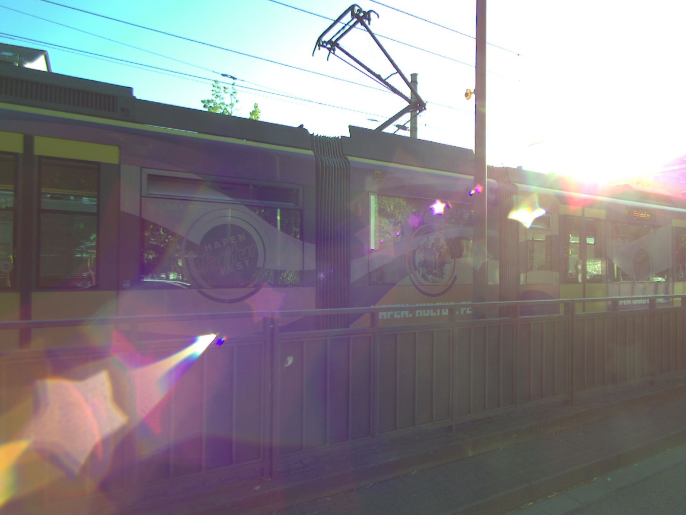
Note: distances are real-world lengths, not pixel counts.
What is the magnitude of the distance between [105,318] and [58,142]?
5.66 ft

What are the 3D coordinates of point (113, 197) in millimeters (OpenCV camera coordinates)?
(-2363, -591, 4390)

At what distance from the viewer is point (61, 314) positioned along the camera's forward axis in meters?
4.16

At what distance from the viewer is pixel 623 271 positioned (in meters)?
9.10

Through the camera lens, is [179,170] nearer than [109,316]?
No

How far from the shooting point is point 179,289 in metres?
4.70

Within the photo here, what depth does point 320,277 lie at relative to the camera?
5.65 meters

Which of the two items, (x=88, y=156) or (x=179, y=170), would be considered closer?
(x=88, y=156)

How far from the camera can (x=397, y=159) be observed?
6.44 metres

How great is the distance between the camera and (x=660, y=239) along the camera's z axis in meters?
11.0

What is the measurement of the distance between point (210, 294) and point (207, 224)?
2.50 ft

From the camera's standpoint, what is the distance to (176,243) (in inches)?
184

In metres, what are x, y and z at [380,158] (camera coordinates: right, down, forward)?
(0.54, -1.38, 6.21)

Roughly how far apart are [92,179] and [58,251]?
0.76 metres

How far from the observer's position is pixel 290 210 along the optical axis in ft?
17.7

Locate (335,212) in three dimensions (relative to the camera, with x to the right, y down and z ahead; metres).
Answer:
(-0.10, -0.57, 5.62)

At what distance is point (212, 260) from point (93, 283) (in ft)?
3.94

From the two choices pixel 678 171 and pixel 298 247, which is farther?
pixel 678 171

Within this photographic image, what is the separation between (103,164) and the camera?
437 cm

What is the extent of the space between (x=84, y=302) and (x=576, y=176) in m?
8.91

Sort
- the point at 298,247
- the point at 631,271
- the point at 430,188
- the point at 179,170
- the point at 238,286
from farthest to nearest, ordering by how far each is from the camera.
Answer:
1. the point at 631,271
2. the point at 430,188
3. the point at 298,247
4. the point at 238,286
5. the point at 179,170

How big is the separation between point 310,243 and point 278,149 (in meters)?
1.19

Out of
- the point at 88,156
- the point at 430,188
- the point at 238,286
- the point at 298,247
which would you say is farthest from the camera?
the point at 430,188
